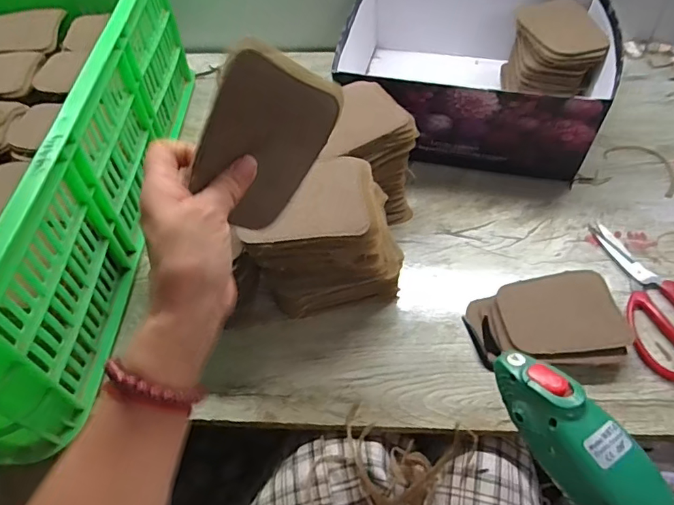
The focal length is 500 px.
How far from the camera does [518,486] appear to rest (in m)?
0.434

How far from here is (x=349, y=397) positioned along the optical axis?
1.516 ft

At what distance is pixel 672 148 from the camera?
0.648m

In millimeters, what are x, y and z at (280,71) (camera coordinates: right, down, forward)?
(-36, -116, 318)

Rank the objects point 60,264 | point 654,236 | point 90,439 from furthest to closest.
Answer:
point 654,236
point 60,264
point 90,439

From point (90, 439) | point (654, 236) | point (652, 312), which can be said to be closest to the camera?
point (90, 439)

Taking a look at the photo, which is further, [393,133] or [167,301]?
[393,133]

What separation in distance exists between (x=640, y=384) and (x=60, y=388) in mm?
514

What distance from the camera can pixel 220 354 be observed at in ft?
1.590

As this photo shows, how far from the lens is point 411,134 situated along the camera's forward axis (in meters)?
0.525

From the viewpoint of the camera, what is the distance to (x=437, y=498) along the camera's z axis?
0.439 m

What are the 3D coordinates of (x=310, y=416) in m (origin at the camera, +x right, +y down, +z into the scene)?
(-0.024, 0.151, 0.455)

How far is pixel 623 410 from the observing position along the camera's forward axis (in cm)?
44.4

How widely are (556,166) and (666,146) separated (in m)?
0.168

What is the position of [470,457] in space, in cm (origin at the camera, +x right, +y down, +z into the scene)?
(11.9, 18.3, 44.5)

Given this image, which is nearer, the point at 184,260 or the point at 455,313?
the point at 184,260

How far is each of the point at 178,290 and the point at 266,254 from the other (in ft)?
0.456

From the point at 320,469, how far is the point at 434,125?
1.325ft

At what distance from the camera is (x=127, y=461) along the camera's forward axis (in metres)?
0.269

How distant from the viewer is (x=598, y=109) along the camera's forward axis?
0.527 meters

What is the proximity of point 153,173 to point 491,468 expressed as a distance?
37.0 cm

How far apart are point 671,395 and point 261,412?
1.231 ft

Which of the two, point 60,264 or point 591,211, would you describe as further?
point 591,211
